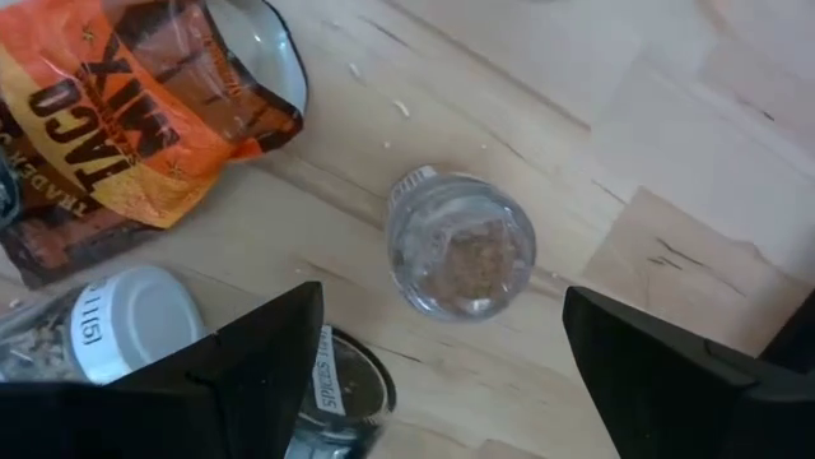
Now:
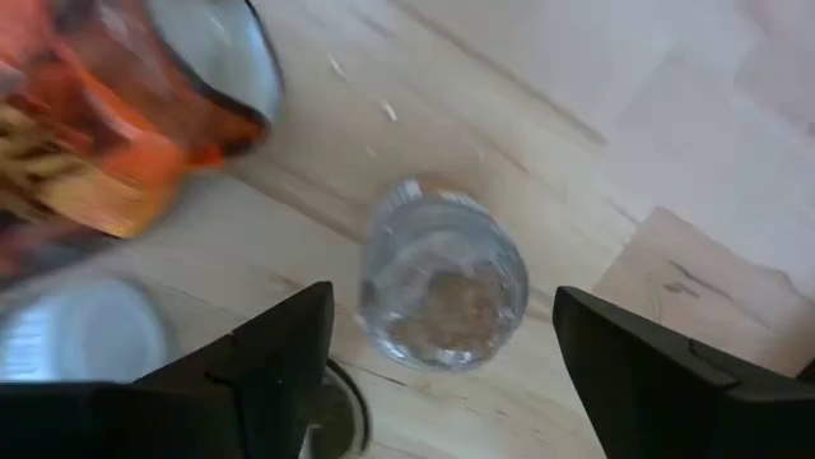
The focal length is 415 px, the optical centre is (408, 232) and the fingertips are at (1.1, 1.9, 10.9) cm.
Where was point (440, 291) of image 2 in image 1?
[462, 248]
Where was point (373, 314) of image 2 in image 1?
[405, 273]
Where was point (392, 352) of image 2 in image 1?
[423, 306]
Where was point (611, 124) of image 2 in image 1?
[596, 115]
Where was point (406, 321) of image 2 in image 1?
[434, 277]
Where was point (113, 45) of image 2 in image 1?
[172, 44]
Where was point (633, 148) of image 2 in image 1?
[616, 135]
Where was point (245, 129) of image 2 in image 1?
[285, 124]
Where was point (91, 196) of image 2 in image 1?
[136, 192]
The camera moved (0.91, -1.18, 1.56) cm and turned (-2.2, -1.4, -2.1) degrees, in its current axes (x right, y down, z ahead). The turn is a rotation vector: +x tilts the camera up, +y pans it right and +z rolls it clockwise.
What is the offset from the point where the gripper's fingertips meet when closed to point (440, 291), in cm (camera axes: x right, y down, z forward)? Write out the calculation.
In image 1: (462, 248)
Lens distortion: small
With the camera's turn undone = (462, 248) rotated by (2.2, 1.4, 2.1) degrees = (472, 234)
Disparity in y = 234 - 291 = -57 px
Pixels from centre = 234 - 232 = 2 px
Depth = (focal length × move down - pixels from centre × move ahead) / disparity = (415 × (-1.18) - 2 × 1.56) / (-57) = (-489.7 - 3.12) / (-57) = -492.82 / (-57) = 8.6 cm
Right of the camera = (x - centre x) × depth / focal length = (440 - 408) × 8.6 / 415 = 0.7 cm
Down from the camera = (y - centre y) × depth / focal length = (291 - 232) × 8.6 / 415 = 1.2 cm
Offset = (right, down, depth) - fingertips = (0.7, 1.2, 8.6) - (1.1, 1.9, 10.9) = (-0.4, -0.7, -2.3) cm
Between the fingers? maybe
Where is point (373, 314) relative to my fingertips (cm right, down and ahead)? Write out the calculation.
In image 1: (405, 273)
Lens distortion: small
With the camera's turn undone = (405, 273) rotated by (2.2, 1.4, 2.1) degrees = (414, 257)
Disparity in y = 257 - 314 = -57 px
Pixels from centre = 257 - 232 = 25 px
Depth = (focal length × move down - pixels from centre × move ahead) / disparity = (415 × (-1.18) - 25 × 1.56) / (-57) = (-489.7 - 39) / (-57) = -528.7 / (-57) = 9.3 cm
Right of the camera = (x - centre x) × depth / focal length = (373 - 408) × 9.3 / 415 = -0.8 cm
Down from the camera = (y - centre y) × depth / focal length = (314 - 232) × 9.3 / 415 = 1.8 cm
Offset = (right, down, depth) - fingertips = (-0.8, 1.8, 9.3) - (1.1, 1.9, 10.9) = (-1.9, -0.1, -1.6) cm
Between the fingers? yes
